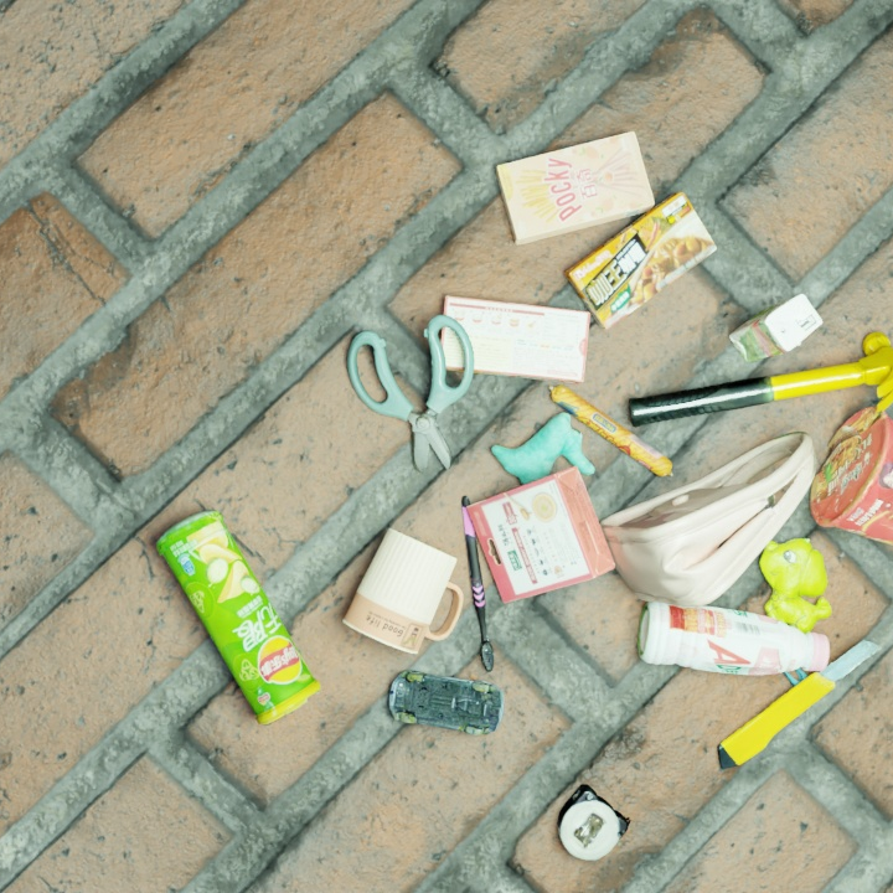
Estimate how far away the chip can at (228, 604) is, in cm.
115.4
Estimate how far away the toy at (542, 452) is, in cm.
121.6
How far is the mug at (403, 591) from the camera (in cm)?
117.5
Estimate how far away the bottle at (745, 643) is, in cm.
120.6
